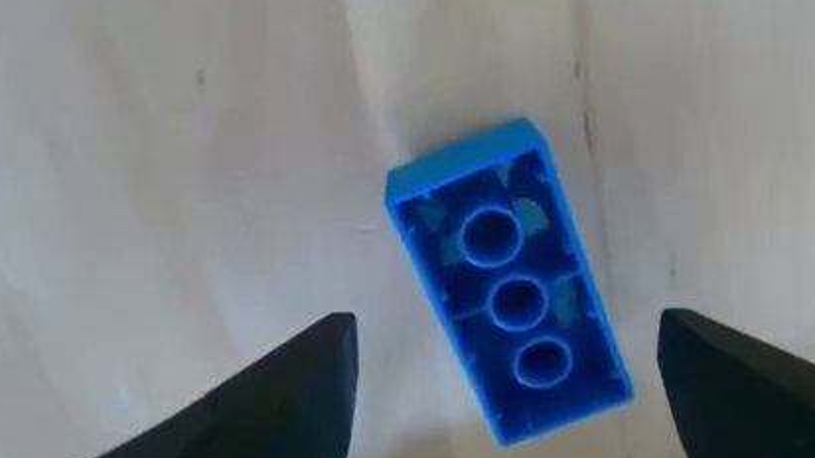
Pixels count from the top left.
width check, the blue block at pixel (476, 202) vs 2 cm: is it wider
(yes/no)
Yes
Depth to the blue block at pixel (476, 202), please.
About 13.3 cm
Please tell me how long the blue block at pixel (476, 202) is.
About 7.0 cm
